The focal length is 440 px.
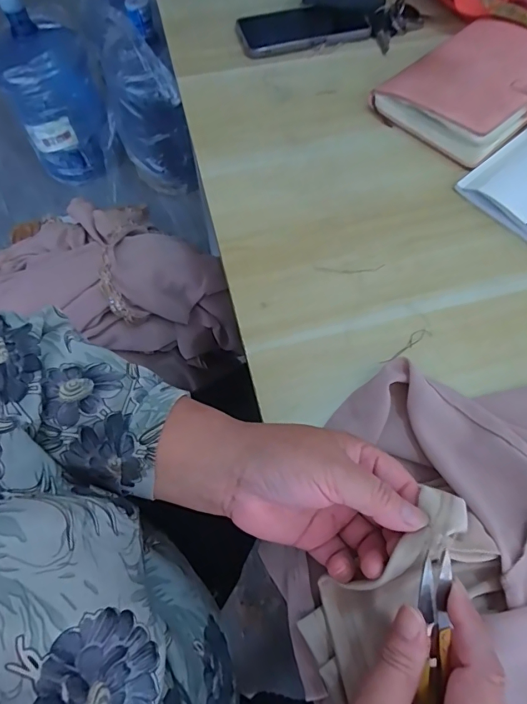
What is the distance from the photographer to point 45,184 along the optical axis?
1445 mm

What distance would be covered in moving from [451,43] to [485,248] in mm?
279

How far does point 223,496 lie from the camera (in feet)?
0.858

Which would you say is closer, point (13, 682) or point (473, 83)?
point (13, 682)

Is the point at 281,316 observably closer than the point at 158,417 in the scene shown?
No

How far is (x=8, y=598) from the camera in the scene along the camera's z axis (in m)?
0.189

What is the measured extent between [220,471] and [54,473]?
0.351 ft

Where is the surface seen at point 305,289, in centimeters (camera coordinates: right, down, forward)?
(3.9, -5.9, 41.4)

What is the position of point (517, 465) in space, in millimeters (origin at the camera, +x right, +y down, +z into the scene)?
(178, 79, 309)

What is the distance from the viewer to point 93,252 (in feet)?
1.889

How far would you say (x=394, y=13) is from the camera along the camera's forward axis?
57.5 centimetres

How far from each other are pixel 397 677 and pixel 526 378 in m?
0.264

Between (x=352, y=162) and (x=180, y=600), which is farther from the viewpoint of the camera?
(x=352, y=162)

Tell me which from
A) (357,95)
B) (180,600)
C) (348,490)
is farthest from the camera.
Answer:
(357,95)

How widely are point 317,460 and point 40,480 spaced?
0.163m

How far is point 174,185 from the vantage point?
1348 millimetres

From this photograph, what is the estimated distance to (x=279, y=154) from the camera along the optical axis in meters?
0.475

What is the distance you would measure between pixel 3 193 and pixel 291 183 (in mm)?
1489

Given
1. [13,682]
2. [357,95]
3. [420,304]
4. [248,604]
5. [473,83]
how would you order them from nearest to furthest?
[13,682] < [420,304] < [473,83] < [357,95] < [248,604]

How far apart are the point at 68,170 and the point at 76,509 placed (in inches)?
54.92

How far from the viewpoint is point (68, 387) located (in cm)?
29.0

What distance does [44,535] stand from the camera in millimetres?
217

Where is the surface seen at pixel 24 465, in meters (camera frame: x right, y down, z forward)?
(-0.136, 0.064, 0.257)
